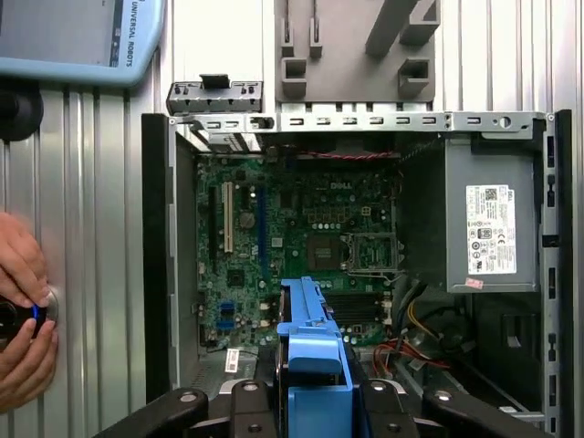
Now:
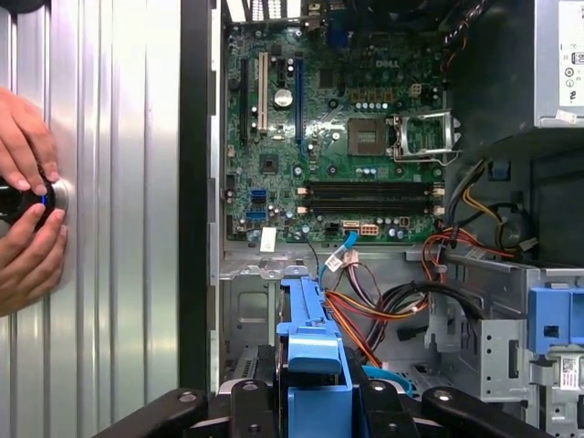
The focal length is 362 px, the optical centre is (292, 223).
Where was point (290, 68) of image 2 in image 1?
[252, 195]
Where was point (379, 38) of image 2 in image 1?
[333, 164]
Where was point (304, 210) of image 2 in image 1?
[267, 323]
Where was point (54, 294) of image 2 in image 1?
[47, 392]
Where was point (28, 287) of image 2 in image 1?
[23, 393]
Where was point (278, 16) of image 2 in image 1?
[240, 149]
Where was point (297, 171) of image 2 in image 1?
[262, 284]
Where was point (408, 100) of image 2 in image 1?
[360, 218]
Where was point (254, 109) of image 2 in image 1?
[221, 231]
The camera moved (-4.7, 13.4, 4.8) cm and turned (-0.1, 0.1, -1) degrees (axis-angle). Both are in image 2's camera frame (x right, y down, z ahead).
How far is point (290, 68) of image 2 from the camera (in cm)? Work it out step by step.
Match in image 1: (252, 195)
Lens distortion: small
Without the rotation = (252, 195) rotated by (0.1, -0.1, 1) degrees = (252, 194)
Disparity in y = 194 - 68 = 126 px
Pixels from centre = 194 - 223 = -29 px
Depth = (focal length * move down - pixels from centre * move ahead) / disparity = (362 * 13.4 - (-29) * 4.8) / 126 = (4850.8 - (-139.2)) / 126 = 4990 / 126 = 39.6 cm
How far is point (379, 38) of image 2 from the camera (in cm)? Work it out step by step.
Match in image 1: (333, 164)
Lens distortion: small
Without the rotation = (333, 164) rotated by (0.1, -0.1, 1) degrees = (333, 164)
Disparity in y = 164 - 38 = 126 px
Pixels from centre = 164 - 223 = -59 px
Depth = (focal length * move down - pixels from centre * move ahead) / disparity = (362 * 13.4 - (-59) * 4.8) / 126 = (4850.8 - (-283.2)) / 126 = 5134 / 126 = 40.7 cm
